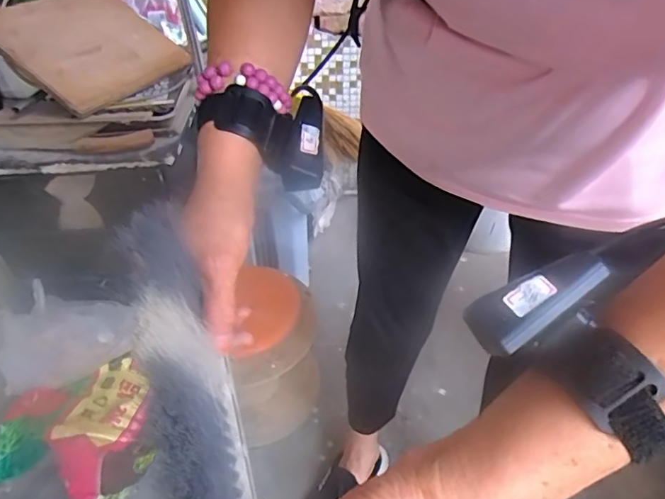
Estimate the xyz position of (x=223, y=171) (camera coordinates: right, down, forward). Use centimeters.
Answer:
(-7.6, -5.4, 34.7)

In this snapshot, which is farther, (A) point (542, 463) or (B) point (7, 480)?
(B) point (7, 480)

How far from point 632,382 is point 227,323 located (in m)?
0.216

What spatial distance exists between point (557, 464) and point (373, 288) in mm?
470

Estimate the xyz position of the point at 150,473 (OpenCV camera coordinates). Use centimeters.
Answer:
(-38.1, 46.4, 103.7)

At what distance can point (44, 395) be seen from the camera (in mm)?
1043

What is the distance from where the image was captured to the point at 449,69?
41.0 centimetres

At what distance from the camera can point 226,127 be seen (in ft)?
1.157

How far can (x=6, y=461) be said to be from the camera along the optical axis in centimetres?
98.3

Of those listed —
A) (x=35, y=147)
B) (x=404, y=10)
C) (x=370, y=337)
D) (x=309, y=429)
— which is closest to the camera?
(x=404, y=10)

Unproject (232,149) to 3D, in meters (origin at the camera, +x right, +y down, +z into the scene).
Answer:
(-0.071, -0.069, 0.352)

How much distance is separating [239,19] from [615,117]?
0.286 metres

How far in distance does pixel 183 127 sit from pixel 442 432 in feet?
2.890

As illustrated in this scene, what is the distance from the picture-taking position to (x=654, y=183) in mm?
445

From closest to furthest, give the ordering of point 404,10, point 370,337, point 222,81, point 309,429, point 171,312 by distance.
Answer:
point 171,312, point 222,81, point 404,10, point 370,337, point 309,429

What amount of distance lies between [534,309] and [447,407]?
1.026 metres

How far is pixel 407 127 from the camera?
0.484 meters

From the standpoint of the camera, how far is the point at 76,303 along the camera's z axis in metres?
1.192

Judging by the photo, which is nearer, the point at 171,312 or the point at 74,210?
the point at 171,312

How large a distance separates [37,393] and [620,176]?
111.3 centimetres

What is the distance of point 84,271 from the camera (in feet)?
3.764

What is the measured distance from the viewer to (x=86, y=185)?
3.227 feet

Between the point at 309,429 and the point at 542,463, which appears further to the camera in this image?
the point at 309,429
